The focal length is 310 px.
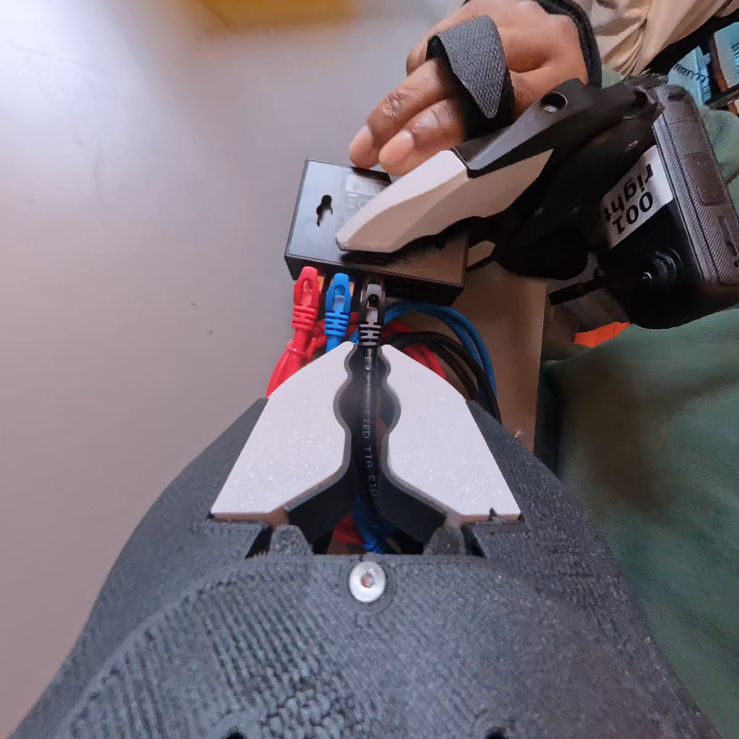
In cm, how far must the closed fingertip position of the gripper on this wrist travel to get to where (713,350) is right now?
27.2

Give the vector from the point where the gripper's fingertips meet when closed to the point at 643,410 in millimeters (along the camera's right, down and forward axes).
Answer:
(211, 41, 94)

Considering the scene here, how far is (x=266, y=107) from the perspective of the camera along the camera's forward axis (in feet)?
0.590

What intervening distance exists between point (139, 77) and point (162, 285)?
0.335 feet

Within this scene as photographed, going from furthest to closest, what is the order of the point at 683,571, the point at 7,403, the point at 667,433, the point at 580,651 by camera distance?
the point at 667,433 → the point at 683,571 → the point at 7,403 → the point at 580,651

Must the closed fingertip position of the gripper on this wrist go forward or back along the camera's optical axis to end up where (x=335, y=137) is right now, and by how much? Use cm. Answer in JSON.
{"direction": "forward", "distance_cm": 5.8}

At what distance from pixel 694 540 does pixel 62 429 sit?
0.341 meters

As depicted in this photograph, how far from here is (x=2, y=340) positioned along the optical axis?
0.358ft

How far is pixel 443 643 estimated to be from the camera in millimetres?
43

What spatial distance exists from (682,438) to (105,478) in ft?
1.108

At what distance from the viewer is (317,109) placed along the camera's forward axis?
0.652 feet

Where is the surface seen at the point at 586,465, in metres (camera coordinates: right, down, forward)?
(0.171, 0.076, 0.244)

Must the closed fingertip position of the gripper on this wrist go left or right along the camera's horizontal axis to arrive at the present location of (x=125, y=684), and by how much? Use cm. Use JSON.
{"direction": "left", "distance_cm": 3.1}

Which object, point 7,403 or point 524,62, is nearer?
point 7,403

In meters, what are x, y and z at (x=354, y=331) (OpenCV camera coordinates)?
(-0.007, -0.019, 0.152)

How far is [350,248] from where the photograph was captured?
131 millimetres

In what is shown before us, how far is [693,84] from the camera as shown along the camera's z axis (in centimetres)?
237.6

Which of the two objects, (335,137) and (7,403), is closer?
(7,403)

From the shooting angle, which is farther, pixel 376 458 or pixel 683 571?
pixel 683 571

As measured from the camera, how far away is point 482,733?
3.7 cm

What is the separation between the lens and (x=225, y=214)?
0.158 m

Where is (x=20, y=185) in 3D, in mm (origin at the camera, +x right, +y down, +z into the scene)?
(-133, -70, 118)

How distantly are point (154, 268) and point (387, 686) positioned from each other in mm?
162

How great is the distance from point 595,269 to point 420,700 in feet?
3.445

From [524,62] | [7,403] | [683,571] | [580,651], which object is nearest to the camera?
[580,651]

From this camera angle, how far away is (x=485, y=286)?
0.263 meters

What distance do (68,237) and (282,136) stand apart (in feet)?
0.406
